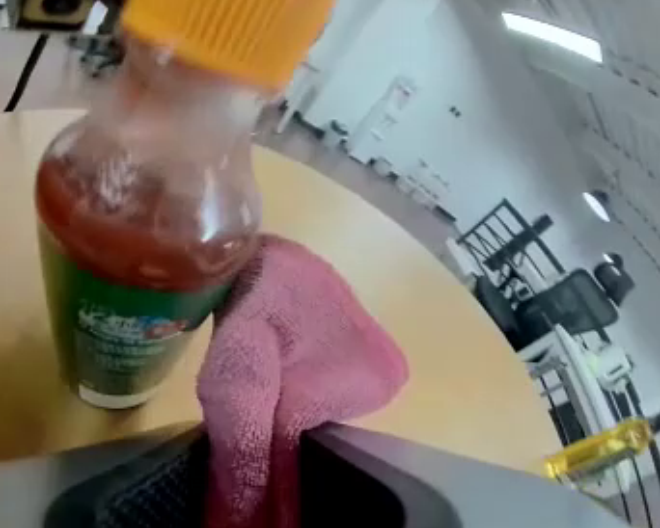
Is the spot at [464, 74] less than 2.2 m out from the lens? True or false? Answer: false
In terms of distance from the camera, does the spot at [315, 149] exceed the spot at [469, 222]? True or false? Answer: false
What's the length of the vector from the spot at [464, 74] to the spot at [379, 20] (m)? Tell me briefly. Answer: ~1.42 m
